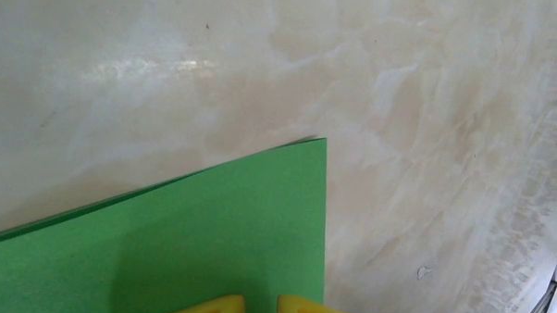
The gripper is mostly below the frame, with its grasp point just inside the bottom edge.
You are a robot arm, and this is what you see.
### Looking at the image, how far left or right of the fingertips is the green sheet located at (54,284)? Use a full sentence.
The off-center distance of the green sheet from the gripper centerline is 3.4 centimetres to the left.

